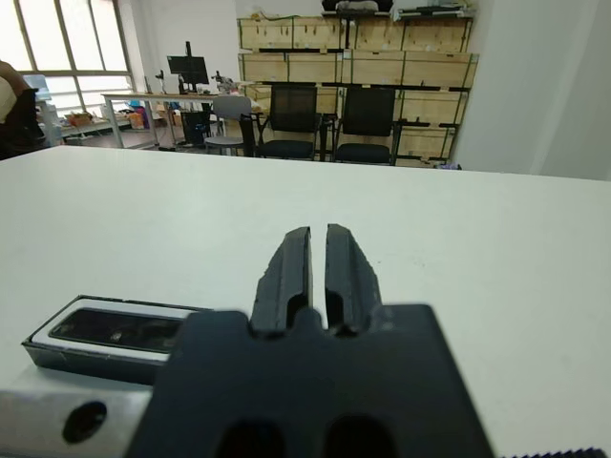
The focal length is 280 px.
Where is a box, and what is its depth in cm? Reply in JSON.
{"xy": [43, 344], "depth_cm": 17.0}
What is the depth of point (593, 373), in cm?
18.8
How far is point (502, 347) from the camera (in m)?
0.207
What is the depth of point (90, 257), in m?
0.294
